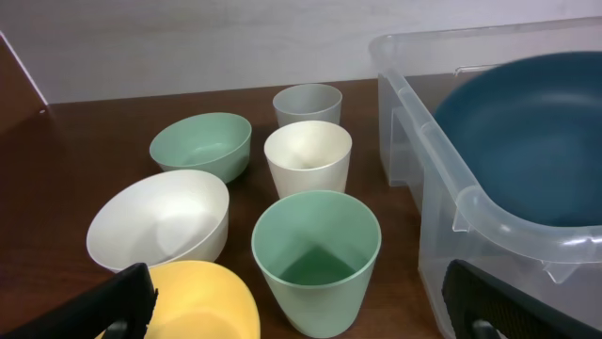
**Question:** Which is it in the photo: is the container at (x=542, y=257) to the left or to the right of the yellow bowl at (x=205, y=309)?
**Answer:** Right

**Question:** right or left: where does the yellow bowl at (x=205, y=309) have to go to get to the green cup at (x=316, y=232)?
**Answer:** Right

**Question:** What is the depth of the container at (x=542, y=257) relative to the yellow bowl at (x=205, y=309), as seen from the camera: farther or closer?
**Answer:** Closer

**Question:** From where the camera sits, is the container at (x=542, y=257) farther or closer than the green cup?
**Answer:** Closer

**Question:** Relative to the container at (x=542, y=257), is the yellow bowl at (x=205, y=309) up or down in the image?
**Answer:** Down

